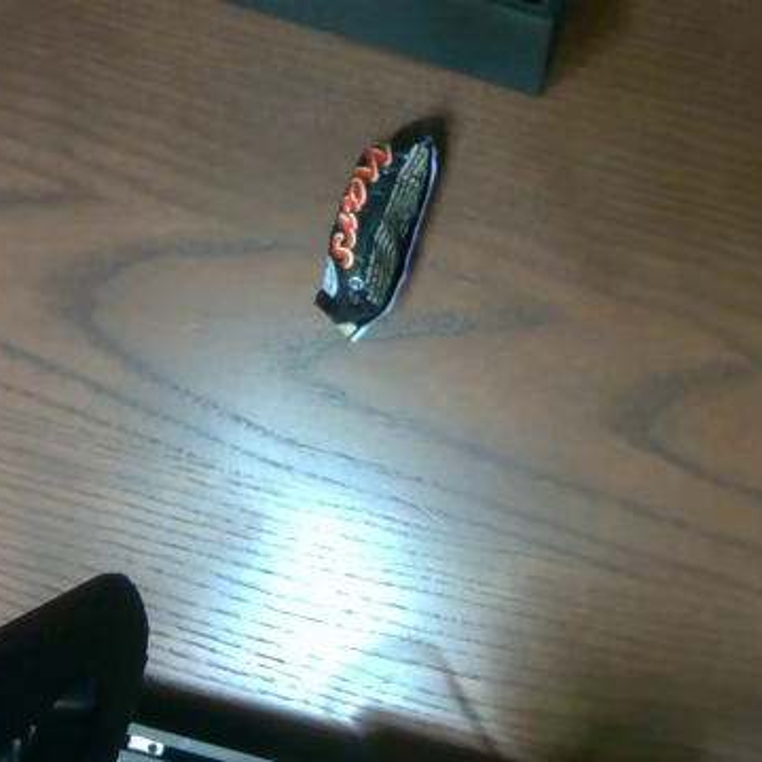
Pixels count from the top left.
distance from fingertips to the dark chocolate bar at pixel 379,221 = 7.2 inches
